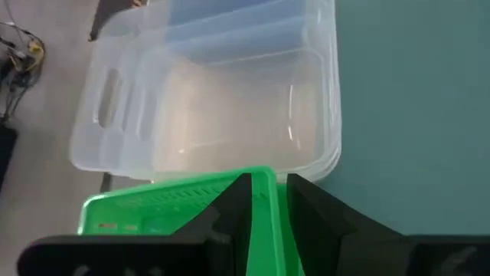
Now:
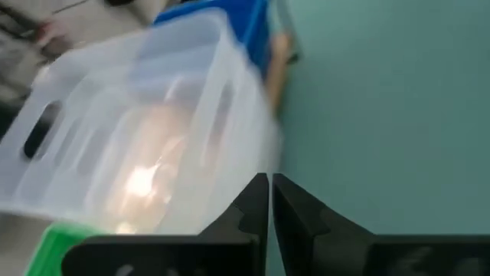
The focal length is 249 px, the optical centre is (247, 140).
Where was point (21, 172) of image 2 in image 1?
[99, 139]
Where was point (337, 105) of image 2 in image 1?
[373, 44]
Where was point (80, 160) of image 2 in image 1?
[140, 124]
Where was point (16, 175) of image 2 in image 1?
[97, 141]
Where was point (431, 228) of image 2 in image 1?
[476, 133]
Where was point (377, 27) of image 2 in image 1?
out of view
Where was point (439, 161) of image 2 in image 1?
[476, 79]
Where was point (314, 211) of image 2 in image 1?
on the gripper
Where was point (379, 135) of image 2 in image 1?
[418, 65]
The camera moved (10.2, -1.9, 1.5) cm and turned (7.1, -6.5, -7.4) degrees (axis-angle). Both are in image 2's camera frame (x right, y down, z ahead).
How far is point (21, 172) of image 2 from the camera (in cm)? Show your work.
Match in image 1: (99, 139)
Lens distortion: small
Without the rotation = (99, 139) rotated by (-7.1, 6.5, 7.4) degrees = (134, 153)
Disparity in x = 134 − 21 = 113 px
Pixels from centre = 134 − 247 = -113 px
Depth = (focal length × move right − pixels from centre × move ahead) / disparity = (249 × 10.2 − (-113) × 1.5) / 113 = (2539.8 − (-169.5)) / 113 = 2709.3 / 113 = 24.0 cm
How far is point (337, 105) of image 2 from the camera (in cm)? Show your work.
Match in image 1: (373, 44)
Lens distortion: small
Without the rotation = (373, 44) rotated by (-7.1, 6.5, 7.4) degrees = (415, 92)
Disparity in x = 415 − 337 = 78 px
Pixels from centre = 415 − 247 = 168 px
Depth = (focal length × move right − pixels from centre × move ahead) / disparity = (249 × 10.2 − 168 × 1.5) / 78 = (2539.8 − 252) / 78 = 2287.8 / 78 = 29.3 cm
